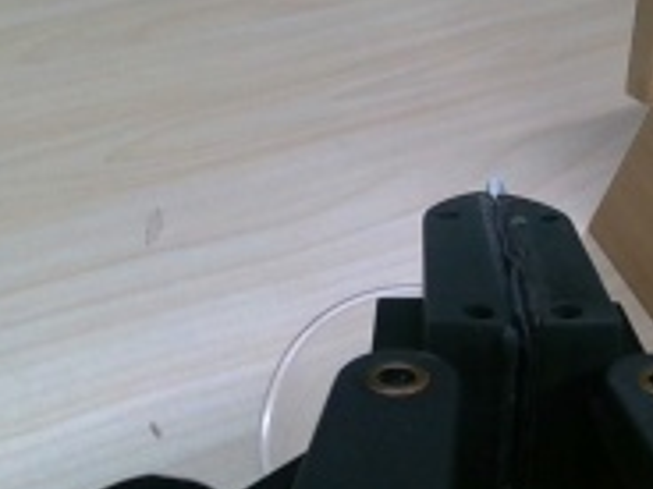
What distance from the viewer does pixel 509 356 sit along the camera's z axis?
81 millimetres

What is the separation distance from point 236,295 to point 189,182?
58 mm

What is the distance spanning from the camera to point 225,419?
0.264 metres

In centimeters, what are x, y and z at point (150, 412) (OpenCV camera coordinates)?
(-5.7, 5.5, 26.5)

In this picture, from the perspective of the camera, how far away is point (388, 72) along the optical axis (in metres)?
0.362

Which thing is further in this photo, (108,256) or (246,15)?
(246,15)

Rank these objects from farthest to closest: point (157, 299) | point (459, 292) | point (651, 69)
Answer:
1. point (157, 299)
2. point (651, 69)
3. point (459, 292)

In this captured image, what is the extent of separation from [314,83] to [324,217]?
77mm

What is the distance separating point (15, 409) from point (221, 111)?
147 millimetres

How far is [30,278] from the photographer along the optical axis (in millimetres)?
294

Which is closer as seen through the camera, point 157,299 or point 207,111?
point 157,299

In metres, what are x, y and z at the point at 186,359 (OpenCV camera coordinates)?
(-0.047, 0.040, 0.276)

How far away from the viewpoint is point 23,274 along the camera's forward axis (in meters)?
0.295

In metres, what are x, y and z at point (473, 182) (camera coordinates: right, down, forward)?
(0.063, -0.027, 0.324)

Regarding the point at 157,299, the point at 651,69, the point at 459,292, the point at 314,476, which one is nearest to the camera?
the point at 314,476

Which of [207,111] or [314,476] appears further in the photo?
[207,111]

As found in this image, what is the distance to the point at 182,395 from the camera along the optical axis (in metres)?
0.269

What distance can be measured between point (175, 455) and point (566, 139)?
0.211 metres

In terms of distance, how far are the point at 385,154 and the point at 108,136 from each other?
116 millimetres

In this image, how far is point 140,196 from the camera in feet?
1.037

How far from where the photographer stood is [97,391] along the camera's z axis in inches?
10.60

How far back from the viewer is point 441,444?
6.4 cm

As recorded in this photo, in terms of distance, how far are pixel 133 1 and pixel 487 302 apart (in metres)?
0.342
